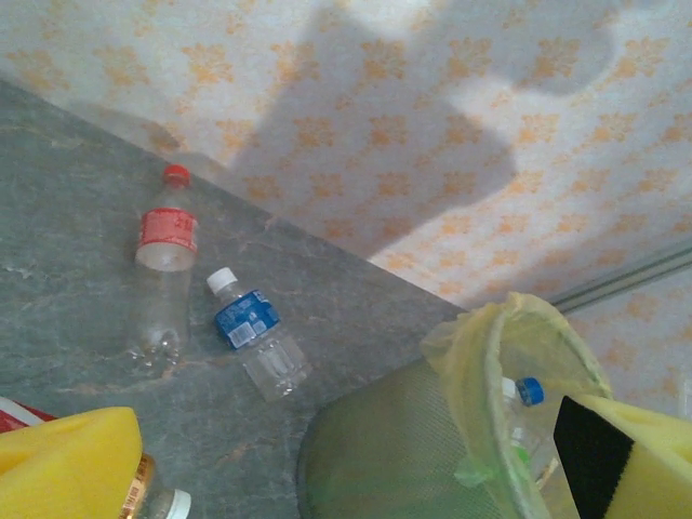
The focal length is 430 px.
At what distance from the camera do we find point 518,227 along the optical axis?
0.69 m

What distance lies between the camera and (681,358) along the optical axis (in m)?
0.69

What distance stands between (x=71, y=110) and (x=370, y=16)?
0.37 meters

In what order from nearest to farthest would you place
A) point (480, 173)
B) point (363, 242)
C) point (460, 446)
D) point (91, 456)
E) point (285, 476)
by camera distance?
point (91, 456) < point (460, 446) < point (285, 476) < point (480, 173) < point (363, 242)

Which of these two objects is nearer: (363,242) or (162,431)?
(162,431)

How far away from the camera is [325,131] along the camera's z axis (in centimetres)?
53.5

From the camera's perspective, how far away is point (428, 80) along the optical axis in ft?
1.58

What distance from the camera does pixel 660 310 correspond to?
73.6 centimetres

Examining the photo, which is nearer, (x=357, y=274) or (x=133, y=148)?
(x=133, y=148)

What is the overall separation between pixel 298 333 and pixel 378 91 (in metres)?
0.33

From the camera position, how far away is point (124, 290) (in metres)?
0.45

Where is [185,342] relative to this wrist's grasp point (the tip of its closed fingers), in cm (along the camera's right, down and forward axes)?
(-15.3, 4.5, 32.1)

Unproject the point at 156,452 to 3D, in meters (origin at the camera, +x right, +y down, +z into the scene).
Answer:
(-0.175, 0.183, 0.401)

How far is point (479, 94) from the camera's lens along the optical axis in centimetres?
49.5

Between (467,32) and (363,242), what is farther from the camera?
(363,242)

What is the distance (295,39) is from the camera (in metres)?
0.44

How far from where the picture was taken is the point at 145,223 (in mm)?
460

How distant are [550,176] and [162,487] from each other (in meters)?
0.61

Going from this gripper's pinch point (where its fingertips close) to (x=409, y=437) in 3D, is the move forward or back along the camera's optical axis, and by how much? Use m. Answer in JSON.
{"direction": "forward", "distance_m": 0.279}

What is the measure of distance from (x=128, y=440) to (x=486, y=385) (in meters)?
0.28

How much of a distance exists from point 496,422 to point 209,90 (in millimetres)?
447

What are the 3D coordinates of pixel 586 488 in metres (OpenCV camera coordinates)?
(0.048, 0.045, 0.082)

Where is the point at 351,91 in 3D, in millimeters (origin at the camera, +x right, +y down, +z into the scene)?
(13, -195, 490)

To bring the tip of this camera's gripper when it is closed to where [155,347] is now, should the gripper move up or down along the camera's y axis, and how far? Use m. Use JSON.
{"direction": "down", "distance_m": 0.047}

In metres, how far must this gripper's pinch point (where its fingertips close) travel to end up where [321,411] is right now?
0.47

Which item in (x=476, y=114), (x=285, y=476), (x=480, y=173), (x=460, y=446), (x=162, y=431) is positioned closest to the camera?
(x=460, y=446)

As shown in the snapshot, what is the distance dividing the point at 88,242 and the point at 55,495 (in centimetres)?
44.4
